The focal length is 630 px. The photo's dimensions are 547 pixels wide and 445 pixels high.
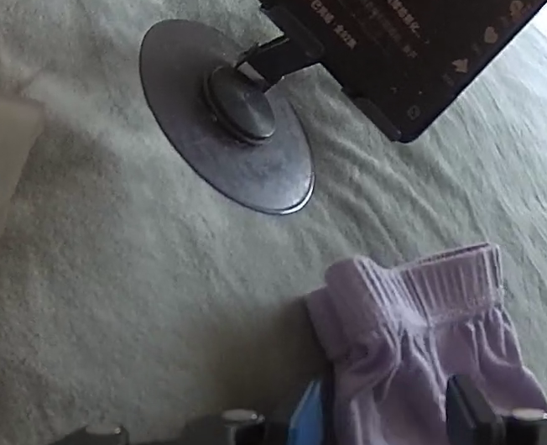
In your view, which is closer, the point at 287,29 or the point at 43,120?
the point at 43,120

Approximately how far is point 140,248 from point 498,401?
6.38 inches

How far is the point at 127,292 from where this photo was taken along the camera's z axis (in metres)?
0.152

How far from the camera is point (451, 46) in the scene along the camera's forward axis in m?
0.191

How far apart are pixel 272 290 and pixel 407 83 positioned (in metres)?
0.078

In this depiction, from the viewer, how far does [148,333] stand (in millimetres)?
150

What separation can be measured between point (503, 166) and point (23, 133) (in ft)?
1.236

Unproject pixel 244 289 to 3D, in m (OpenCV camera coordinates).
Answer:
(-0.009, 0.020, 0.186)

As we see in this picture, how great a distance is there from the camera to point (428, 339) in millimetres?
214

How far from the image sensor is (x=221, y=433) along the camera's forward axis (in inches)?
3.91

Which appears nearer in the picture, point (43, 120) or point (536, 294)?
point (43, 120)

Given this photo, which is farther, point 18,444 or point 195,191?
point 195,191

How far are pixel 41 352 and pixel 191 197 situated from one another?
7.7 centimetres

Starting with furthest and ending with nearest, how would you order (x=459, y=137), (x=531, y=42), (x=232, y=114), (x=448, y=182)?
(x=531, y=42)
(x=459, y=137)
(x=448, y=182)
(x=232, y=114)

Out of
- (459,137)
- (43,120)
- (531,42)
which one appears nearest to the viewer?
(43,120)

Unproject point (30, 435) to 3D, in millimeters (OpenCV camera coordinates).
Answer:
(-51, 42, 116)

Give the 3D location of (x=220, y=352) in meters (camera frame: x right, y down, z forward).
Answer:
(-0.015, 0.034, 0.166)

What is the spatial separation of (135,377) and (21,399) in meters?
0.031

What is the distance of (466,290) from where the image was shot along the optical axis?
234 mm

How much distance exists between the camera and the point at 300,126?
10.26 inches

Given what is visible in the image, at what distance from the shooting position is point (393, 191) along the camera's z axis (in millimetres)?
286

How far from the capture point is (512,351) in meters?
0.246

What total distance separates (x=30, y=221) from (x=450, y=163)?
26.5cm
